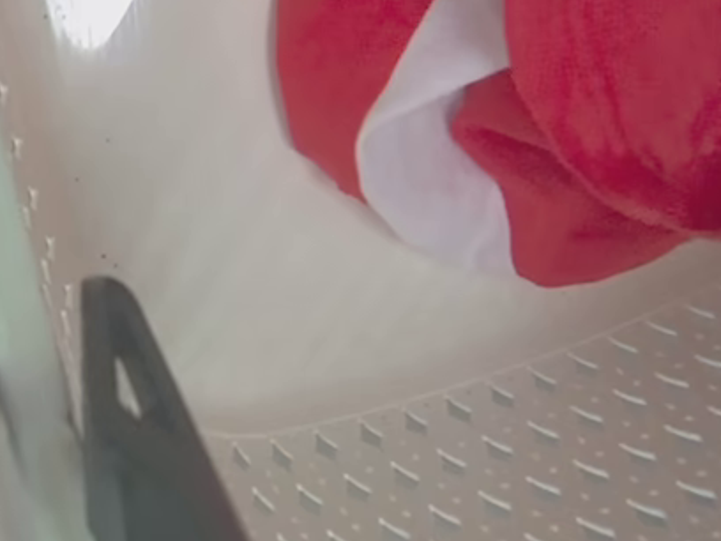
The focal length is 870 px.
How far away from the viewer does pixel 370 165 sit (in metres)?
0.24

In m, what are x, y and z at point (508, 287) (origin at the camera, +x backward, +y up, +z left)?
(-0.279, -0.005, -0.040)

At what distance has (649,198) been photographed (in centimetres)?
22.7

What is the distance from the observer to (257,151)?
242 millimetres

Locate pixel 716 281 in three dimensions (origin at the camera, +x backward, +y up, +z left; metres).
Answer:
(-0.300, -0.003, -0.100)

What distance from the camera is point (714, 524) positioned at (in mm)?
230

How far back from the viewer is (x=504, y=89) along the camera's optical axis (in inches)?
9.11

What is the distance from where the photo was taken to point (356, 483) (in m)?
0.24

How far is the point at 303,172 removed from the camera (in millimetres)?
248

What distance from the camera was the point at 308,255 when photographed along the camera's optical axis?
0.26 meters

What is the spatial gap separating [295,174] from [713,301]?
0.13 metres

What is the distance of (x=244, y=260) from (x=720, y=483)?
124 millimetres

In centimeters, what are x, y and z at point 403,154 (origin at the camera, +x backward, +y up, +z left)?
(-24.1, 3.0, -1.0)

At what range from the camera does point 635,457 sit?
25.1 cm

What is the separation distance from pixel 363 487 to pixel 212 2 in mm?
133
